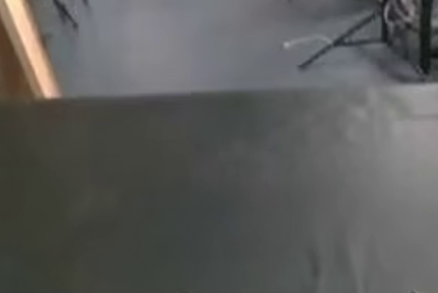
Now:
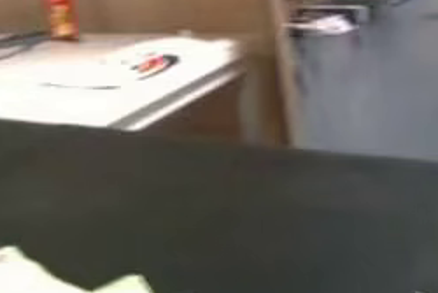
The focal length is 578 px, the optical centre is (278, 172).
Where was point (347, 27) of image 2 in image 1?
out of view
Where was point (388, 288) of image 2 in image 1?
[43, 231]
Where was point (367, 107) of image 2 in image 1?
[141, 36]
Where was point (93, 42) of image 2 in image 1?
out of view
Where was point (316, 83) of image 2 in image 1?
[86, 16]
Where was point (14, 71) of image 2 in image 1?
out of view
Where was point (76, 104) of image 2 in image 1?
out of view
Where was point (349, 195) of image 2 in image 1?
[26, 143]
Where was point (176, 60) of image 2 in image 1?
out of view
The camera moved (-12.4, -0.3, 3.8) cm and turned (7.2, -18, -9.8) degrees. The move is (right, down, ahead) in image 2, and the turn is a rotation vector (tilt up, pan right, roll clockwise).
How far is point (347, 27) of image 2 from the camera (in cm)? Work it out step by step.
Match in image 1: out of view, so can't triangulate
Estimated depth ≈ 489.9 cm
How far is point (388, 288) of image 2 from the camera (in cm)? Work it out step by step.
Match in image 1: (43, 231)
Lens distortion: small
Without the rotation = (43, 231) rotated by (-7.2, 18, 9.8) degrees = (222, 275)
Shift in x = 222 - 388 = -166 px
Pixels from centre = 222 - 278 = -56 px
Depth = (focal length · move right - pixels from centre · move ahead) / shift = (578 · (-12.4) - (-56) · 3.8) / (-166) = (-7167.2 - (-212.8)) / (-166) = -6954.4 / (-166) = 41.9 cm
